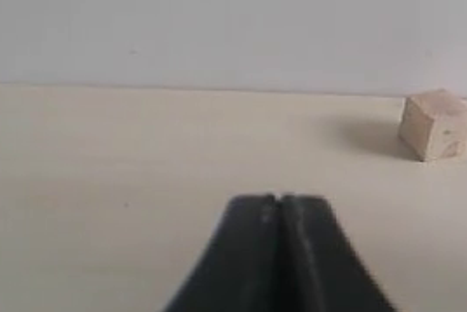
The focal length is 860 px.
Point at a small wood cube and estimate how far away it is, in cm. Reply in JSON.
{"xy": [438, 117], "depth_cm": 66.9}
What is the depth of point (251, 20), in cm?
71.6
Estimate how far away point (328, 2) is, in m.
0.714
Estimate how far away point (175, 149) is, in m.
0.667
